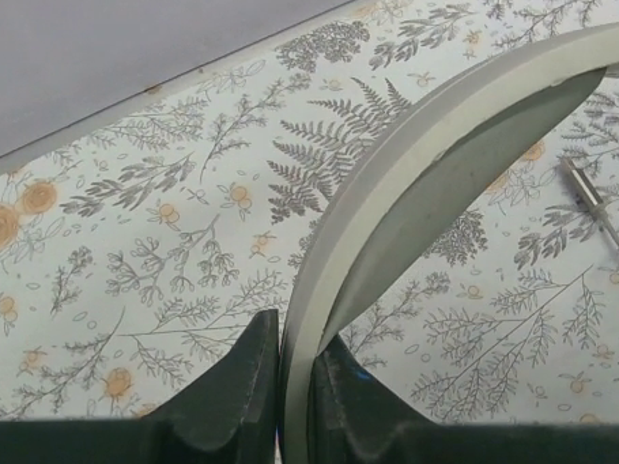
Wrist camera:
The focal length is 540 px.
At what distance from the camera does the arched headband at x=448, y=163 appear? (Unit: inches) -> around 4.7 in
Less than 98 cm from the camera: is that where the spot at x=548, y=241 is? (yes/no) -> yes
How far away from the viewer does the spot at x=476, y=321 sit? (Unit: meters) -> around 0.387 m
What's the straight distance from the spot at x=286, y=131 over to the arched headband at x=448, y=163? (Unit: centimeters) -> around 33.0 cm
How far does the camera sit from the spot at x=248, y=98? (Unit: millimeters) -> around 451 mm
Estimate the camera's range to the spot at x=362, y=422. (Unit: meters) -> around 0.075 m
